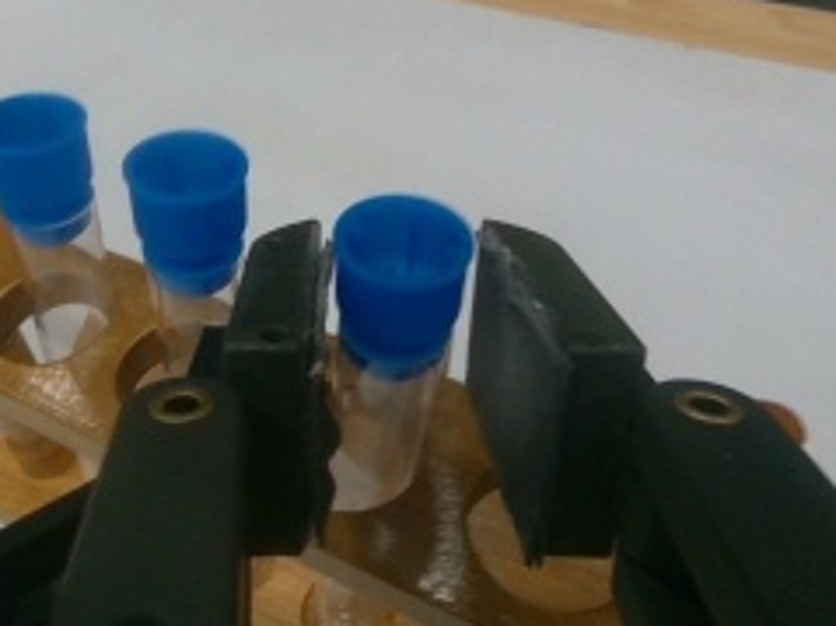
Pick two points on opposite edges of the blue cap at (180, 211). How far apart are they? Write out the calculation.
Actual size ≈ 1.4 cm
Edge pixels: (134, 211), (246, 211)
Size in the image = 246 - 134 = 112 px
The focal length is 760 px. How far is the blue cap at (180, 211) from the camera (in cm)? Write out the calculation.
Depth = focal length · actual size / size in the image = 760 · 1.4 / 112 = 9.5 cm
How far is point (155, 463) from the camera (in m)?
0.063
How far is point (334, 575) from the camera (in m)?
0.095
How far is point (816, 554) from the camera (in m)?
0.053
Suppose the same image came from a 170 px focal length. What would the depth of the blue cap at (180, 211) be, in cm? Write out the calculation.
Depth = focal length · actual size / size in the image = 170 · 1.4 / 112 = 2.1 cm
